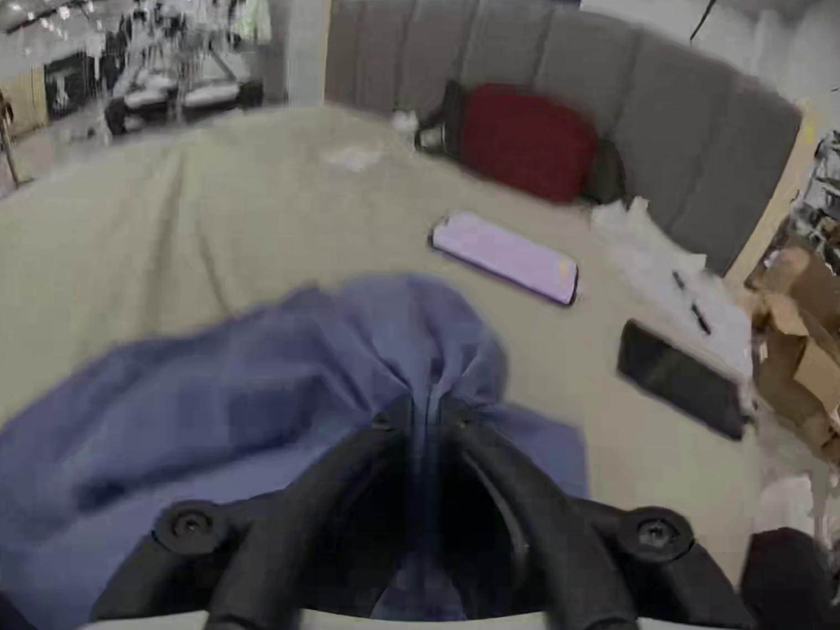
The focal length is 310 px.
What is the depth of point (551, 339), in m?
0.233
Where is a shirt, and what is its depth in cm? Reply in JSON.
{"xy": [240, 385], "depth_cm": 13.1}
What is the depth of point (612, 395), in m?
0.196
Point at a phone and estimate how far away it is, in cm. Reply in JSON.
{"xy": [505, 254], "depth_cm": 30.3}
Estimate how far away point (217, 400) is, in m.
0.126
